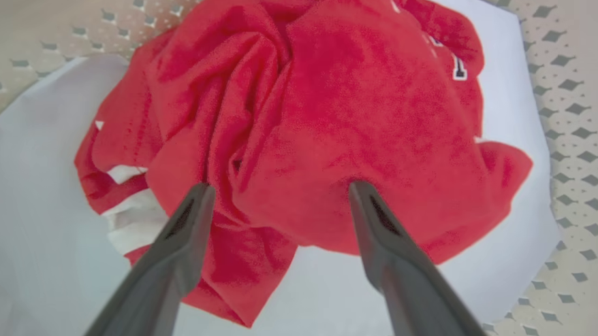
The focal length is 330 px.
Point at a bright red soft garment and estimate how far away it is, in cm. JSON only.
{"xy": [303, 93], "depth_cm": 11.3}
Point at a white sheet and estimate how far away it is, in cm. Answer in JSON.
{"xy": [27, 264], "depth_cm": 14.3}
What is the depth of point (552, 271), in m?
0.16
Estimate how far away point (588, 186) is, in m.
0.16
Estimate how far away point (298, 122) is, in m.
0.11
